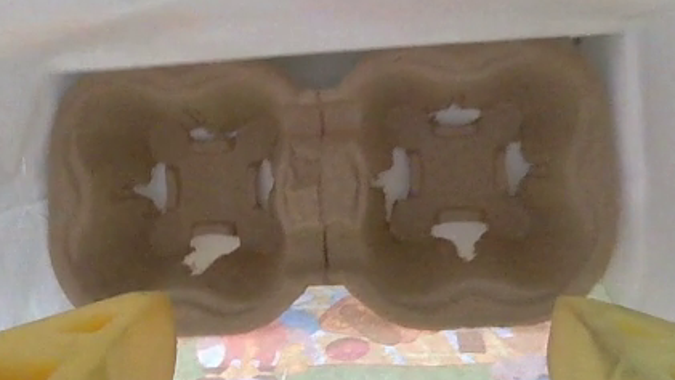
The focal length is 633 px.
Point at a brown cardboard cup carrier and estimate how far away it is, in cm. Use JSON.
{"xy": [327, 187], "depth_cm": 23.5}
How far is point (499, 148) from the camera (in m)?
0.262
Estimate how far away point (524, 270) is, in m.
0.233
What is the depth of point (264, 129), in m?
0.260
